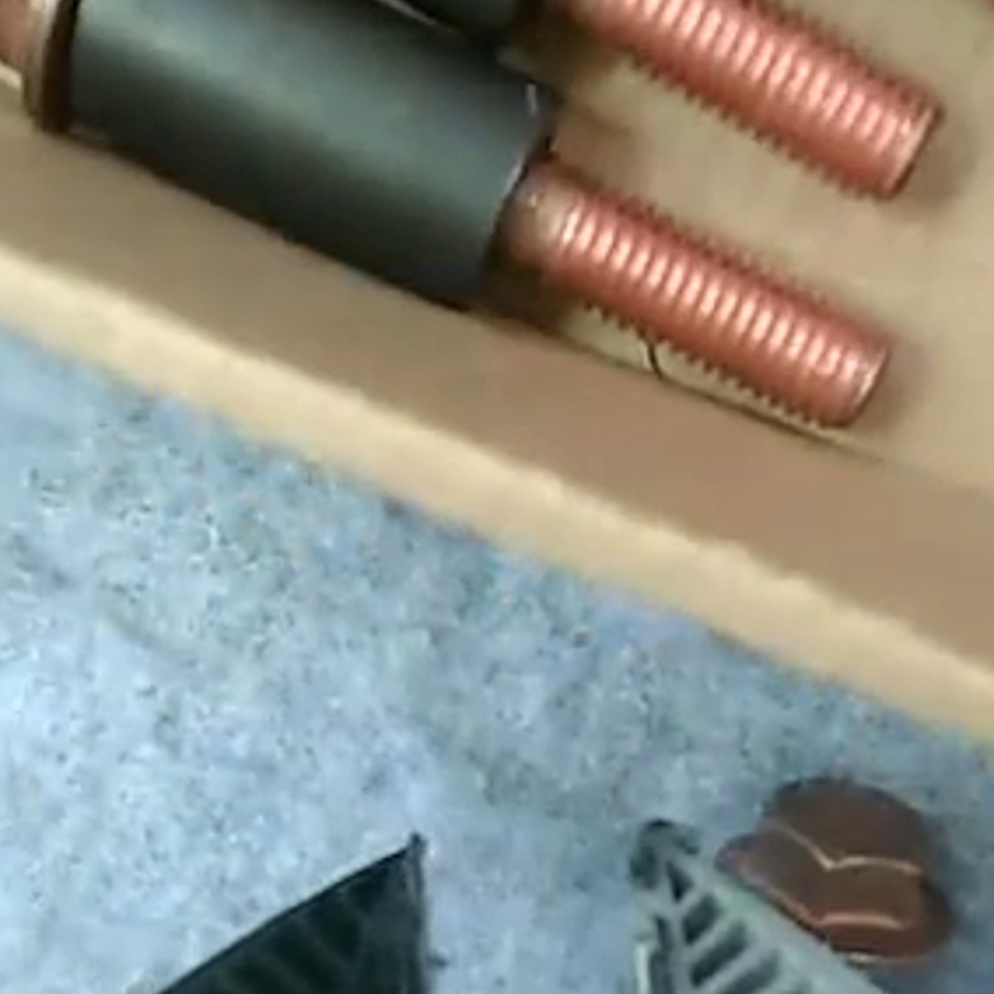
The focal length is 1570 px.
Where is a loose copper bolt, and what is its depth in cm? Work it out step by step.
Location: (838, 862)
Edge pixels: (769, 804), (949, 931)
Apparent size = sqrt((949 - 769)^2 + (931 - 804)^2) = 220 px
Real size: about 1.8 cm
Depth = focal length * real size / apparent size = 1570 * 1.8 / 220 = 12.8 cm
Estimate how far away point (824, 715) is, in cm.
14.2
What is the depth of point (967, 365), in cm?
13.0
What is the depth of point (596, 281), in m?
0.121
